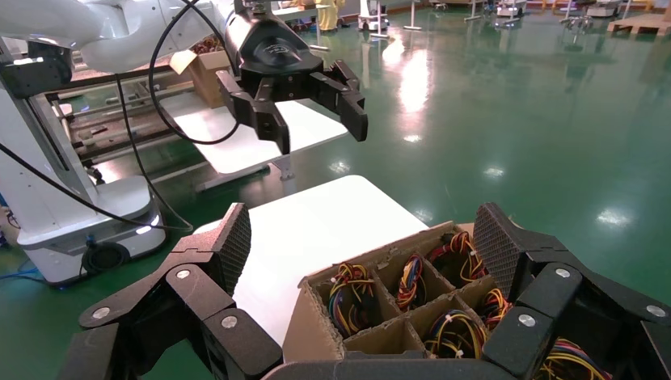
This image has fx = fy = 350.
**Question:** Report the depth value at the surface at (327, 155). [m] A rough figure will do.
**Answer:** approx. 2.48 meters

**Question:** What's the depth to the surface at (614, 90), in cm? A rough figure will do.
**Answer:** approx. 311 centimeters

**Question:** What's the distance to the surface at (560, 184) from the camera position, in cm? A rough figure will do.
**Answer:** approx. 200 centimeters

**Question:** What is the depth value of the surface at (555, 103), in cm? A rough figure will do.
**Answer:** approx. 295 centimeters

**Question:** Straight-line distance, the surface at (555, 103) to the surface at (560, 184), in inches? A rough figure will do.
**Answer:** approx. 52 inches

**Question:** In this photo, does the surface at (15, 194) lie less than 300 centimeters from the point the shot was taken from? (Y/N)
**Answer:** Y

